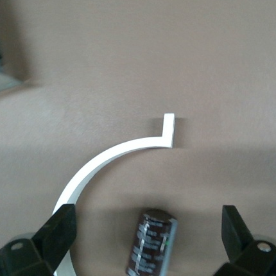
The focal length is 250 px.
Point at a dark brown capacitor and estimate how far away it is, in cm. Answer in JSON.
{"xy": [151, 240], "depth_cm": 17.5}
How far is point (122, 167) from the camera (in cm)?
20.7
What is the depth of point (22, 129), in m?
0.21
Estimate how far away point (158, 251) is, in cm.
17.5
